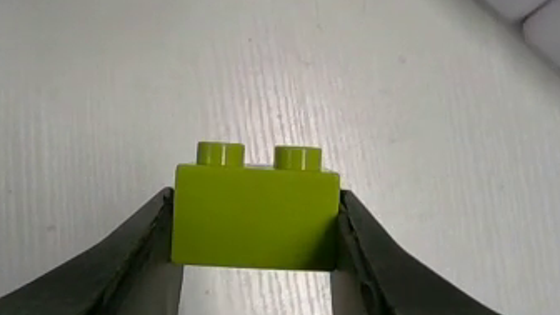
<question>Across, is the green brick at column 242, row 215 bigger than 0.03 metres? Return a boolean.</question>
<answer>false</answer>
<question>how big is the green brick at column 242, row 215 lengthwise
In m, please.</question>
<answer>0.031 metres</answer>
